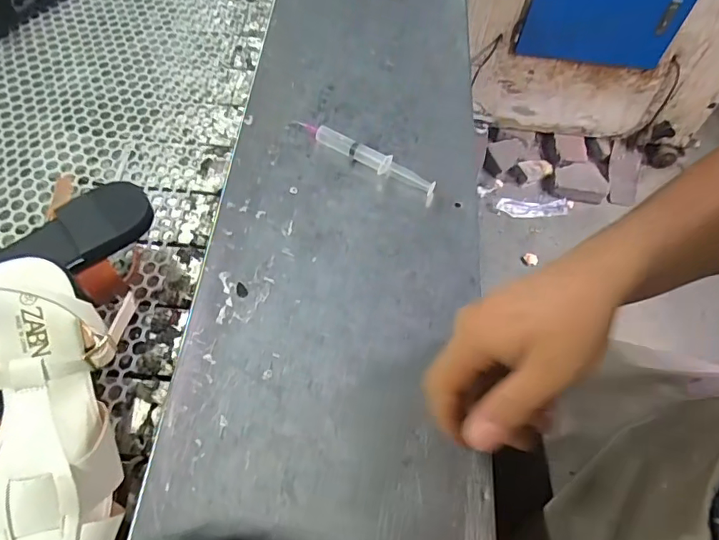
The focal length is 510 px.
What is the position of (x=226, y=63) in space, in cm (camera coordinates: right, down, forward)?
(-16.5, -25.8, 64.5)

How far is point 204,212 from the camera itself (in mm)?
515

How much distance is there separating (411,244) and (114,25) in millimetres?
513

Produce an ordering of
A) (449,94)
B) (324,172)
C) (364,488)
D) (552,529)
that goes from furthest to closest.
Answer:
1. (449,94)
2. (324,172)
3. (552,529)
4. (364,488)

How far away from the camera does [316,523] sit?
13.59 inches

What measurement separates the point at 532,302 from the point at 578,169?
1.422 metres

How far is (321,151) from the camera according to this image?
0.527m

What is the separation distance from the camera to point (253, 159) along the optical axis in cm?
50.7

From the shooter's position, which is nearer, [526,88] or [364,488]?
[364,488]

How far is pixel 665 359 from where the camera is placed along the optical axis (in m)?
0.534

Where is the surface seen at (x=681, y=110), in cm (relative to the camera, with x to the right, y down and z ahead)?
(97.0, -47.9, 153.6)

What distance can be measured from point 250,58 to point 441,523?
57.4cm

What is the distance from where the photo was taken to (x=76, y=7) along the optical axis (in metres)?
0.698

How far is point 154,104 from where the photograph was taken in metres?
0.597

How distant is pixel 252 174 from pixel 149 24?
0.338 meters

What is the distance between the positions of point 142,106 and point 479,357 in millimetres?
493

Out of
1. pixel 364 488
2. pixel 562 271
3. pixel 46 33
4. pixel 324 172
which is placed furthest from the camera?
pixel 46 33

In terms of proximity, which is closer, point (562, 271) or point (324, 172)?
point (562, 271)

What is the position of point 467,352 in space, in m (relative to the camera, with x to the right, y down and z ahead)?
(0.066, 0.050, 0.309)

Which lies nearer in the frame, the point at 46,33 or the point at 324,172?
the point at 324,172

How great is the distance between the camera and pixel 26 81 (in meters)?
0.609

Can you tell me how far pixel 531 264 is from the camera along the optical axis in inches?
54.64

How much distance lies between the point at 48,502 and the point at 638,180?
1.803 metres
